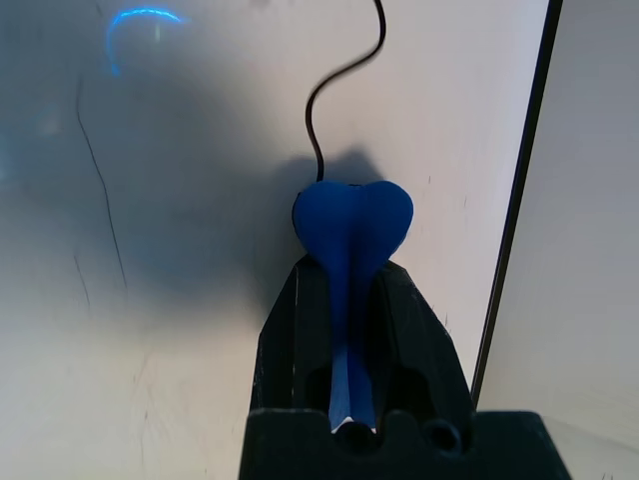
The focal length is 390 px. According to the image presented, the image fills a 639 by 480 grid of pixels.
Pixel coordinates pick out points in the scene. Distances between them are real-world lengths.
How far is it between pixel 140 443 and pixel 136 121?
0.331 ft

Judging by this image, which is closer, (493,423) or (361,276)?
(493,423)

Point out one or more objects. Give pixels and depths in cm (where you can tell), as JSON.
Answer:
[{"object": "blue eraser", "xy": [353, 225], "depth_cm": 10.7}, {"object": "squiggle", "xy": [345, 70]}]

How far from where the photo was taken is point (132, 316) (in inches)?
4.48

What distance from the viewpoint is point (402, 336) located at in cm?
8.3

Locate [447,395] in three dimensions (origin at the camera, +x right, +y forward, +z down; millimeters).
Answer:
(25, 72, 29)

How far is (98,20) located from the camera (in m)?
0.089

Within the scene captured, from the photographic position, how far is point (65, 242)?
0.327ft

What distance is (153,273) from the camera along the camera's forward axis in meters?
0.113

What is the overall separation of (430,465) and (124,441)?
0.105 meters

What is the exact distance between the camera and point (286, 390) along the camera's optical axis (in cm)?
7.3

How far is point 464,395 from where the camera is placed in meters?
0.074

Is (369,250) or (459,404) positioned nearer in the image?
(459,404)

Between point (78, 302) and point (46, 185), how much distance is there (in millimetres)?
32

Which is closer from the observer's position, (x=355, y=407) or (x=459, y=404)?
(x=459, y=404)

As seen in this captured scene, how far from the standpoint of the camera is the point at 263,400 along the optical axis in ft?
0.240

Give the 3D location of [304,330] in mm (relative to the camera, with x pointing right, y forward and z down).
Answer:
(-2, 83, 19)

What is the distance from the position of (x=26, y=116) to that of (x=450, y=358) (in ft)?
0.354
